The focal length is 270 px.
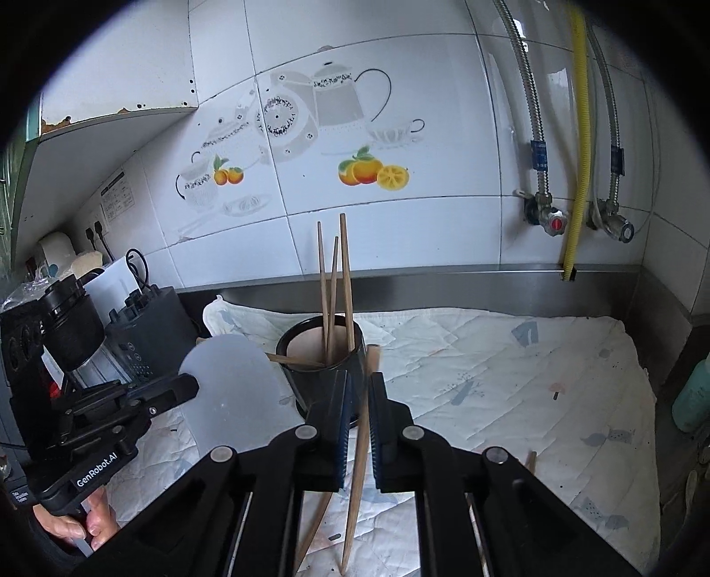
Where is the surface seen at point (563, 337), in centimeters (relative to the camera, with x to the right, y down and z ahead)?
(32.9, 4.9, 34.0)

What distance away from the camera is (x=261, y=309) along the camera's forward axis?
49.9cm

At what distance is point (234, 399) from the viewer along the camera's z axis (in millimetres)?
166

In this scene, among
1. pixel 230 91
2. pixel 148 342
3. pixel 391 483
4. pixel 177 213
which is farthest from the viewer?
pixel 177 213

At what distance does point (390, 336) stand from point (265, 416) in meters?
0.31

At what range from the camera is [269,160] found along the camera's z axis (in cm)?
36.9

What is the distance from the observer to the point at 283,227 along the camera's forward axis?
0.43 m

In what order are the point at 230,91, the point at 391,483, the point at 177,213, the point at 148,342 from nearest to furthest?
the point at 391,483 < the point at 230,91 < the point at 148,342 < the point at 177,213

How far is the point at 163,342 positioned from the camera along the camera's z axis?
16.64 inches

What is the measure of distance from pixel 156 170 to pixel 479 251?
0.64 metres

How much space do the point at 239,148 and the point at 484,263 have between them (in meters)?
0.44

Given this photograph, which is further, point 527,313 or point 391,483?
point 527,313

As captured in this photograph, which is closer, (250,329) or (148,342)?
(148,342)

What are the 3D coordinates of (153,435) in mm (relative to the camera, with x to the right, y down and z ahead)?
(-347, 219, 330)

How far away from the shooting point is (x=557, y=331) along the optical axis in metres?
0.35

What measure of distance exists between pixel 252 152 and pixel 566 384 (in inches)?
23.22

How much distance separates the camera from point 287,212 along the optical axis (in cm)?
41.5

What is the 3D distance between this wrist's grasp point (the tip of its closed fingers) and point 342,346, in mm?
208

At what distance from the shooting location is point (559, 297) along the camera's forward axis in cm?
35.5

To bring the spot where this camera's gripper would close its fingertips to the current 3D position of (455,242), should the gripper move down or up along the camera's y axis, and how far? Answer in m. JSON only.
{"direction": "up", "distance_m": 0.134}

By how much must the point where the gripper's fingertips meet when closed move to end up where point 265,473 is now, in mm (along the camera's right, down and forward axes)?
(-24, 6, -72)

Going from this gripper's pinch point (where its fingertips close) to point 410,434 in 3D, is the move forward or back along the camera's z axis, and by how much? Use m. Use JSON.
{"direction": "back", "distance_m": 0.053}

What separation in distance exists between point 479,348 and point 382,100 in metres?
0.39

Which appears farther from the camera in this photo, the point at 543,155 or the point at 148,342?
the point at 148,342

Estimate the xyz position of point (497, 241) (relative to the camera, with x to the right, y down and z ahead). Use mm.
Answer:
(214, -100, 368)

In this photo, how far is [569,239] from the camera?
1.043 ft

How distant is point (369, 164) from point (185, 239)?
0.41 metres
